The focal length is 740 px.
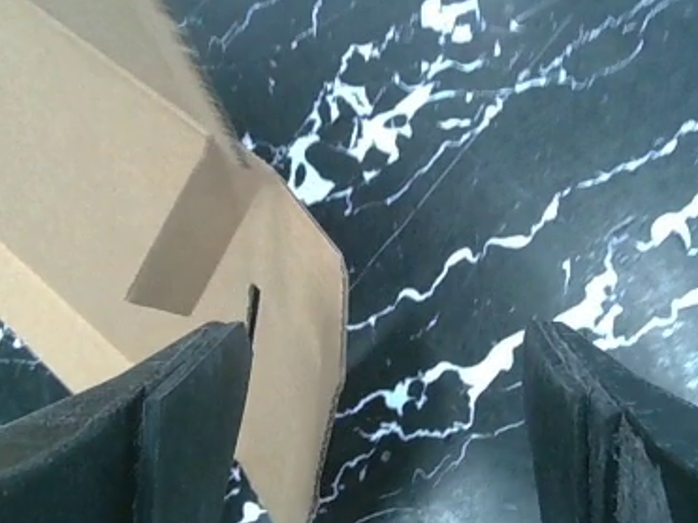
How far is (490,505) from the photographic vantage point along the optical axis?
0.24 m

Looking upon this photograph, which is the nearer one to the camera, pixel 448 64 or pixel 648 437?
pixel 648 437

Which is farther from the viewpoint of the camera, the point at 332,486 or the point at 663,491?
the point at 332,486

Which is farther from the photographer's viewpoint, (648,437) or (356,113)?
(356,113)

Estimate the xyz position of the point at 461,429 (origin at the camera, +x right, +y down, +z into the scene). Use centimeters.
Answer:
(3.9, 5.7, 25.0)

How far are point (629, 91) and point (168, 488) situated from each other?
0.21 m

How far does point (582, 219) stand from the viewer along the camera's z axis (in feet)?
0.81

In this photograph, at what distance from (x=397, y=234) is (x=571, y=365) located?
16.2cm

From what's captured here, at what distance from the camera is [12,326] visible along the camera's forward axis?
32.4cm

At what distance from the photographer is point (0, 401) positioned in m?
0.32

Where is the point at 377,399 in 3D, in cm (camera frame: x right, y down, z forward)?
(1.0, 4.9, 26.3)

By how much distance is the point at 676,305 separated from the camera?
9.09 inches

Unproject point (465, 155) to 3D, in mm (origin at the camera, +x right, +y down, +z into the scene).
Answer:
(43, -39, 267)

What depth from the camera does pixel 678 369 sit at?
0.23 m

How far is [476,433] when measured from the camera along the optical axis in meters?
0.25

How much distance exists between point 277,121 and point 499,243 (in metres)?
0.10

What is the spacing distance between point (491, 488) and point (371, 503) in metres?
0.04

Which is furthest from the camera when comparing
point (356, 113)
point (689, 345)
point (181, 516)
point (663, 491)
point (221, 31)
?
point (221, 31)

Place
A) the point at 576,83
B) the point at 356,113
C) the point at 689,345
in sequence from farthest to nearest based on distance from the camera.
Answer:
the point at 356,113, the point at 576,83, the point at 689,345

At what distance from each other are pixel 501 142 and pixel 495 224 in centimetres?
3.1

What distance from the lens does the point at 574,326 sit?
24.2 cm

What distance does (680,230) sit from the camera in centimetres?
23.5

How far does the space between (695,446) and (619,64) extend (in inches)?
8.04
